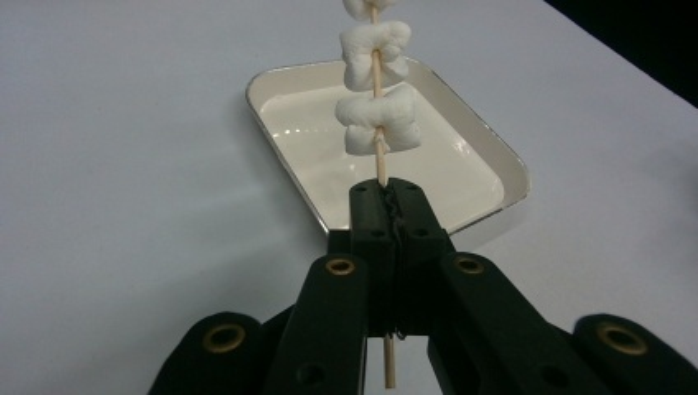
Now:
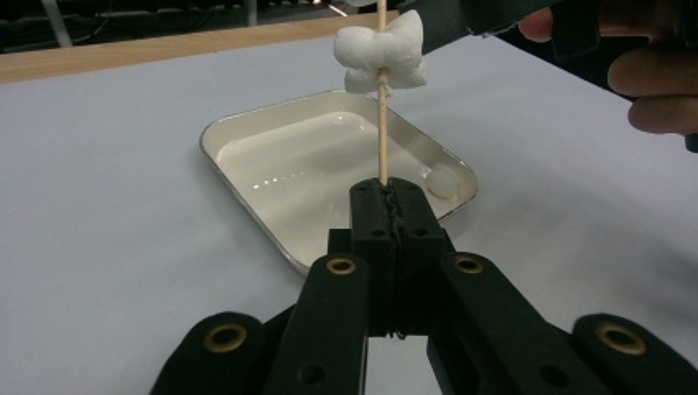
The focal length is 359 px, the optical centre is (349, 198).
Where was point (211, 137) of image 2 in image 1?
[257, 88]
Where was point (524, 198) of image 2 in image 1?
[577, 203]
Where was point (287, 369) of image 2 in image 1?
on the gripper
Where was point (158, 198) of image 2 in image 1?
[198, 144]
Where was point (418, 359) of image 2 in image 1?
hidden
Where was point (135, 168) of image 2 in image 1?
[177, 109]
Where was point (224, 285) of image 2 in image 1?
[257, 248]
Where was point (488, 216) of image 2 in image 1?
[537, 216]
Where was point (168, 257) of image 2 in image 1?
[203, 209]
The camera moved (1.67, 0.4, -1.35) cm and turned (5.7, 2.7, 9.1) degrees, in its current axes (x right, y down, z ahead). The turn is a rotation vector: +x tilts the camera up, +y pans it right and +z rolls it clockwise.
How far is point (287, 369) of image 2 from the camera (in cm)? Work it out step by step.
In image 1: it moves with the camera, so can't triangulate
Estimated depth: about 4.8 cm
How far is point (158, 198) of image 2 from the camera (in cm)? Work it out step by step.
In image 1: (198, 144)
Lens distortion: small
With the camera's turn undone = (198, 144) rotated by (-5.7, -2.7, -9.1) degrees = (175, 205)
Shift in x = 175 - 158 = 17 px
Pixels from centre = 175 - 349 = -174 px
Depth = (focal length * move right - pixels from centre * move ahead) / shift = (359 * 1.67 - (-174) * (-1.35)) / 17 = (599.53 - 234.9) / 17 = 364.63 / 17 = 21.4 cm
